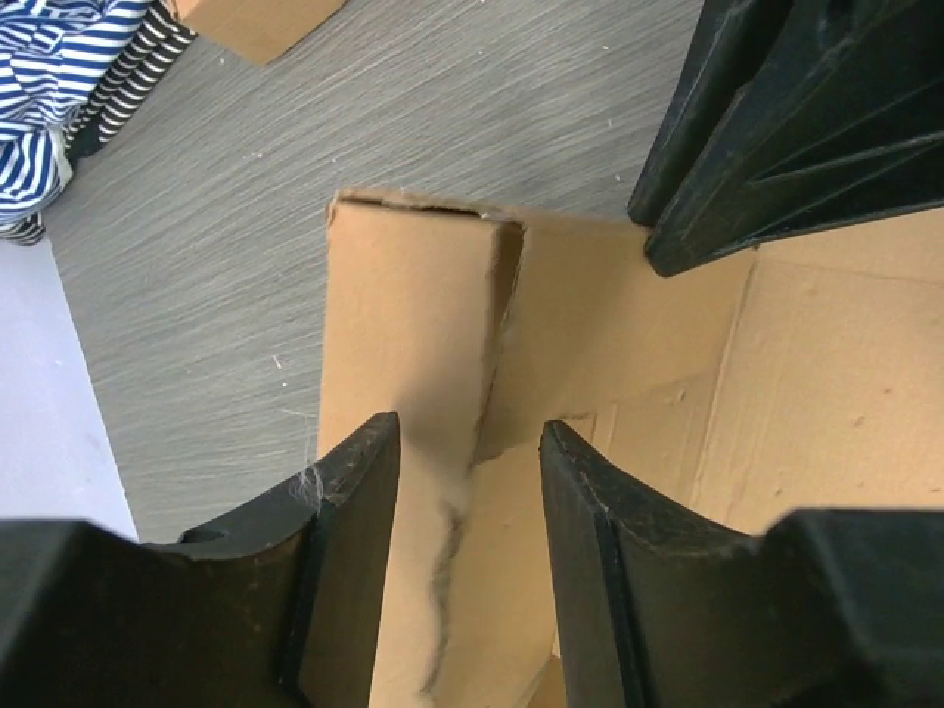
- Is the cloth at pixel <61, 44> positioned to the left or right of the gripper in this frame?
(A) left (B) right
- A
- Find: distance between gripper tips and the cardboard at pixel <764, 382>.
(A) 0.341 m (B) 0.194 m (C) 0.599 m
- B
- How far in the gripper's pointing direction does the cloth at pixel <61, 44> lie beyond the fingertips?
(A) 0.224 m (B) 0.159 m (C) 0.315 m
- C
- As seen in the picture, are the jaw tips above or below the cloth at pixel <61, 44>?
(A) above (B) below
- B
